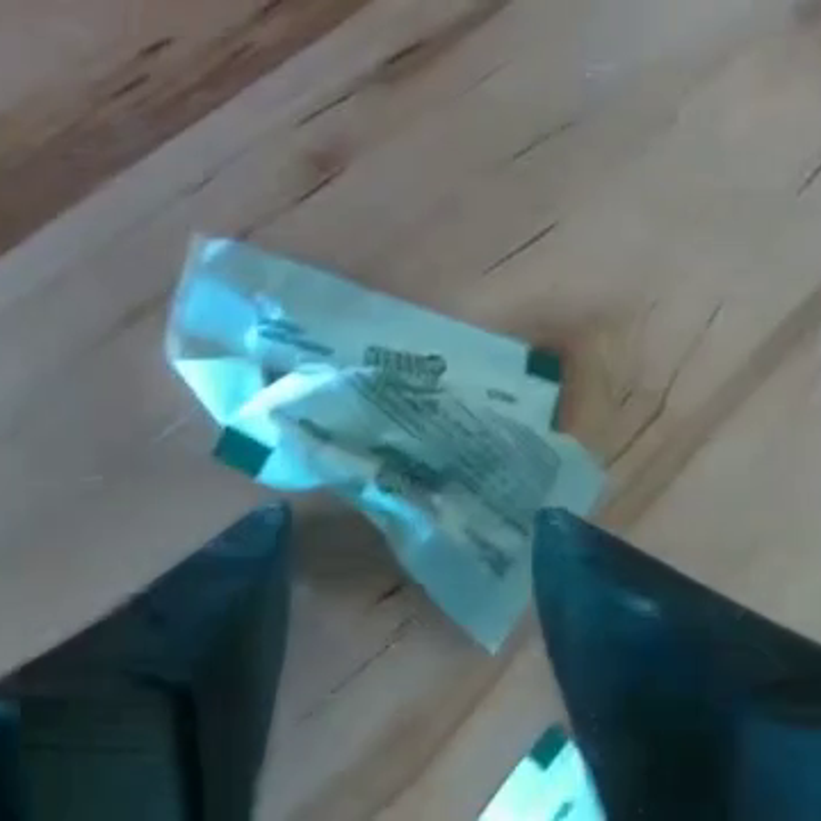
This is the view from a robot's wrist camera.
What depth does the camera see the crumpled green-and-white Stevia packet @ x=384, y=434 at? 100 mm
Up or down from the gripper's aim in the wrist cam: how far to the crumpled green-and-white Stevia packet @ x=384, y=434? up 19 mm
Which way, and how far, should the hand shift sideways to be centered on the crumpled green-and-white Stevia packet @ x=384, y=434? left 6 mm
